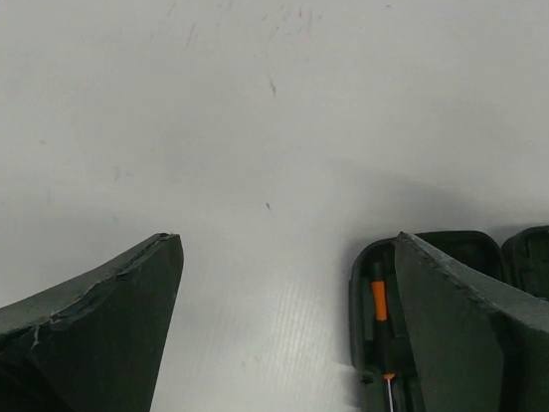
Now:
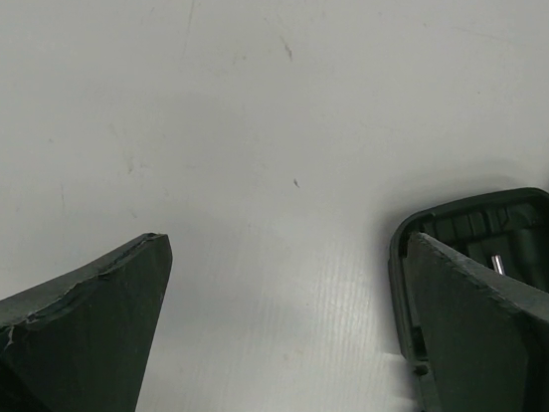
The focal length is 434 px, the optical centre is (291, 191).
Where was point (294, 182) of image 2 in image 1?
[268, 204]
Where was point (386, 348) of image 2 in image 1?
[337, 360]
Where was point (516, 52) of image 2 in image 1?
[473, 112]
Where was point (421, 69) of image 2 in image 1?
[390, 116]
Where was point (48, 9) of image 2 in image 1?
[56, 17]
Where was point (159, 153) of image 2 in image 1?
[146, 163]
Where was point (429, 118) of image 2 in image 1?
[393, 161]
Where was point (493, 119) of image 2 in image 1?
[448, 169]
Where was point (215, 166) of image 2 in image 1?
[197, 181]
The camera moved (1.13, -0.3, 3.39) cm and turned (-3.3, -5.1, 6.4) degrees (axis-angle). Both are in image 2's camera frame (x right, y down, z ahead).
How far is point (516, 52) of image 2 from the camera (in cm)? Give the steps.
In image 1: (473, 112)
Lens distortion: small
Without the rotation = (473, 112) rotated by (3.3, 5.1, -6.4) degrees = (511, 59)
Disparity in y = 59 − 52 = 7 px, too small to triangulate
Estimated depth ≈ 39.1 cm
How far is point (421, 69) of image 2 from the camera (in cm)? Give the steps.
In image 1: (390, 116)
Lens distortion: small
Without the rotation = (390, 116) rotated by (3.3, 5.1, -6.4) degrees = (422, 75)
Disparity in y = 75 − 69 = 6 px, too small to triangulate
Estimated depth ≈ 38.1 cm
